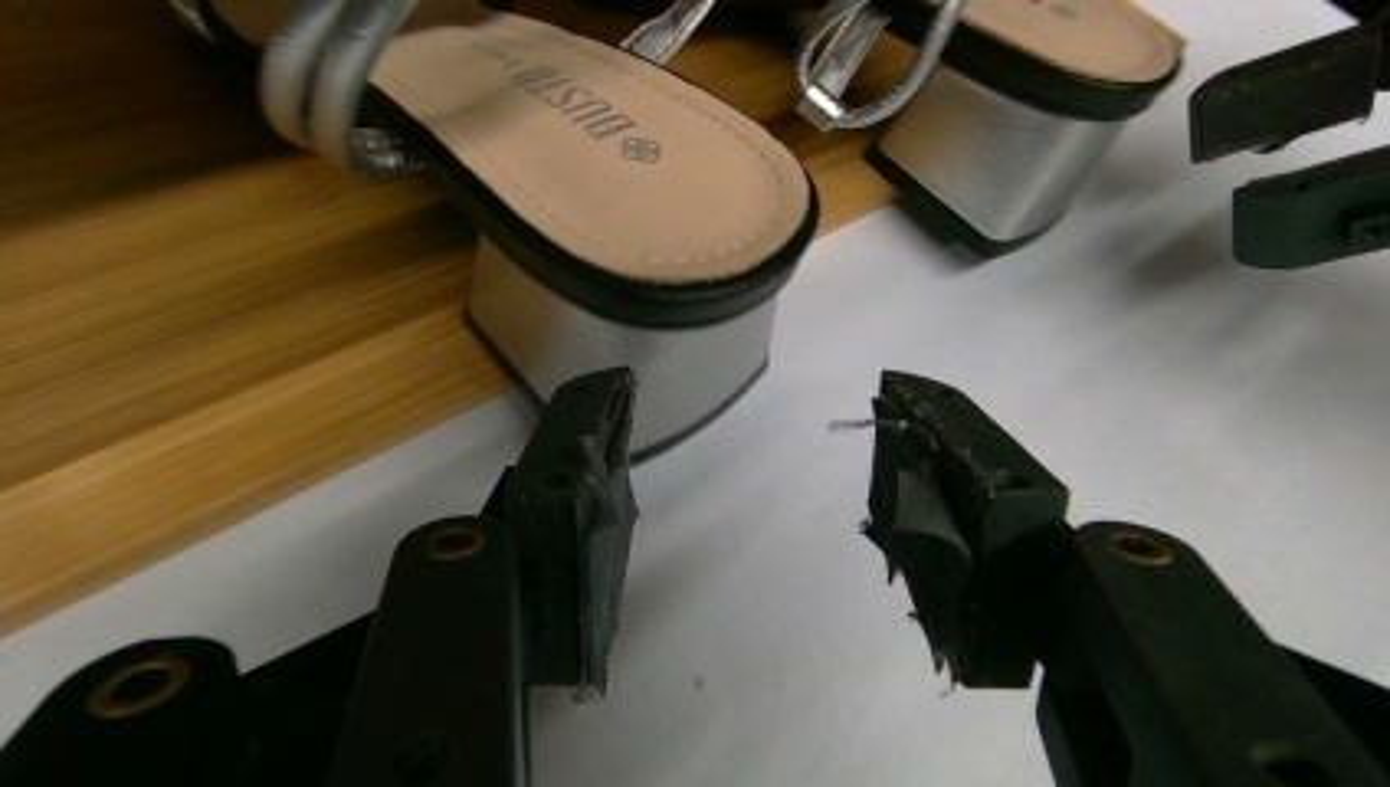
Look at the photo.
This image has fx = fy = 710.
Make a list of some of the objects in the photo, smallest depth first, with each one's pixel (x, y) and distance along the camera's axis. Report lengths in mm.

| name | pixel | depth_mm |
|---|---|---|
| silver heeled sandal | [627, 214] | 101 |
| silver heeled sandal | [1004, 109] | 172 |

